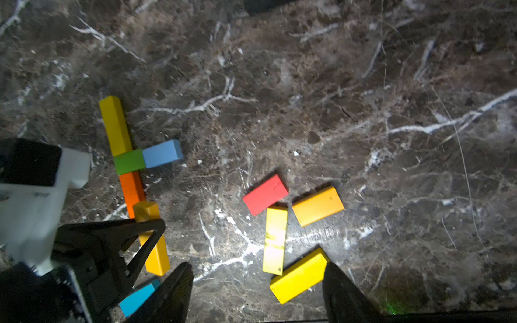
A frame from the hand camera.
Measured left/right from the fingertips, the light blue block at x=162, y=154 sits 5.8 inches left.
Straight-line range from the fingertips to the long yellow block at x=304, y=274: 7.5 inches.
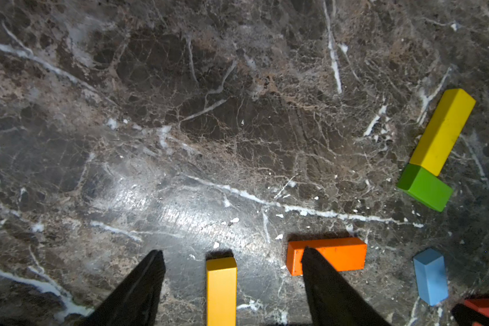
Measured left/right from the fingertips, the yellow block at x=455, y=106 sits 9.8 inches right.
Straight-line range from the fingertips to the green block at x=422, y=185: 9.8 inches.
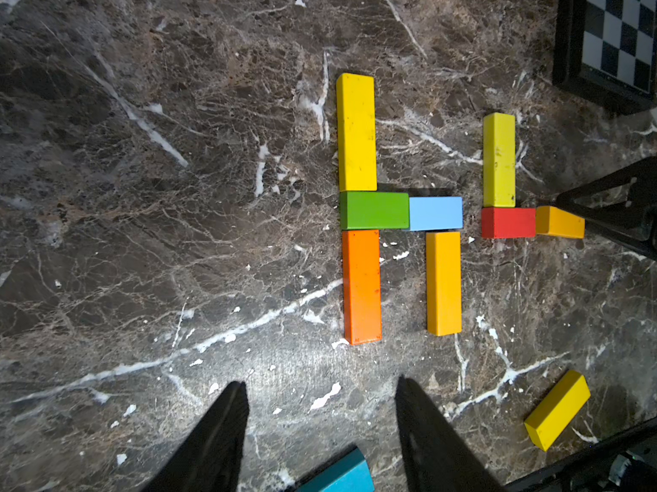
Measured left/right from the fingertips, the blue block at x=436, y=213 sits 4.3 inches right.
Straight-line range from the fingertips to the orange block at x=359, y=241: 6.0 inches.
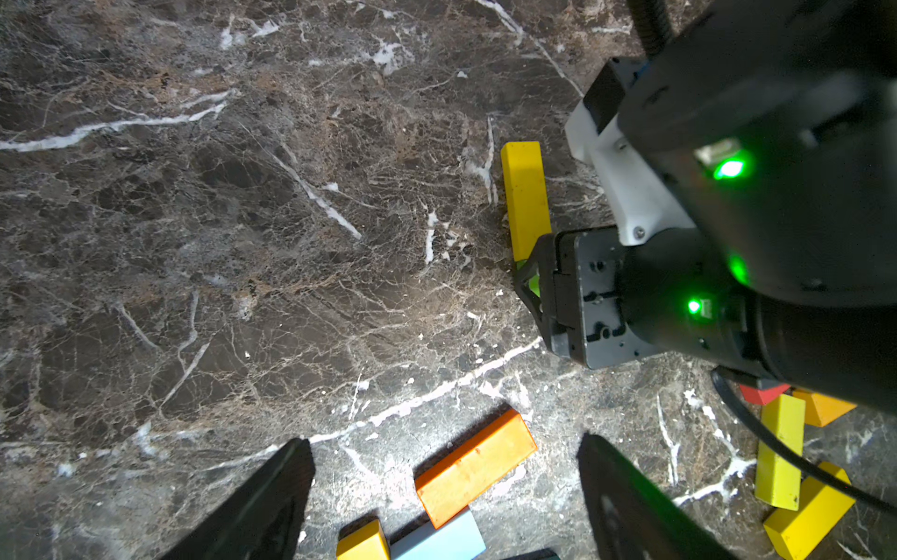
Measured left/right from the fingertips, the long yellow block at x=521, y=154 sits 2.6 inches right.
